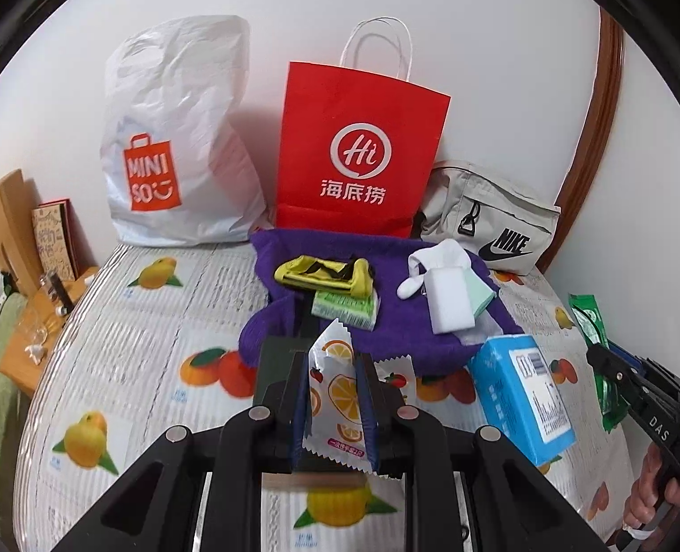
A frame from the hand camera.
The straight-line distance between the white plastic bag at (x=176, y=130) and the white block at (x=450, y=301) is 38.1 cm.
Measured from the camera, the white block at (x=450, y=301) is 31.5 cm away.
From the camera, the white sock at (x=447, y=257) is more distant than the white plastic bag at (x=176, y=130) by 12.1 cm.
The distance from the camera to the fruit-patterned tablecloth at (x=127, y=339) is 23.4 cm.
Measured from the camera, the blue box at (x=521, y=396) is 21.2 cm away.
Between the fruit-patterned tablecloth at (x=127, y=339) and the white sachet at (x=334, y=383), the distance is 26.4 cm.
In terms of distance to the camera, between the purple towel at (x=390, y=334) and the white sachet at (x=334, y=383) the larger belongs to the purple towel.
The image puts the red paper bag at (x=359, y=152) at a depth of 35.8 cm.
